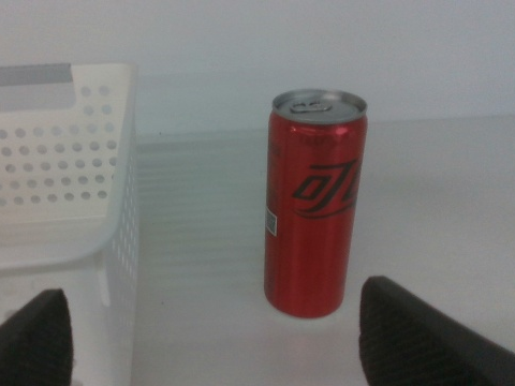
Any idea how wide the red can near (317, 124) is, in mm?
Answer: 52 millimeters
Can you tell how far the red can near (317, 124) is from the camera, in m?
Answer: 0.256 meters
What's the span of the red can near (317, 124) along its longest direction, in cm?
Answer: 15.3 centimeters
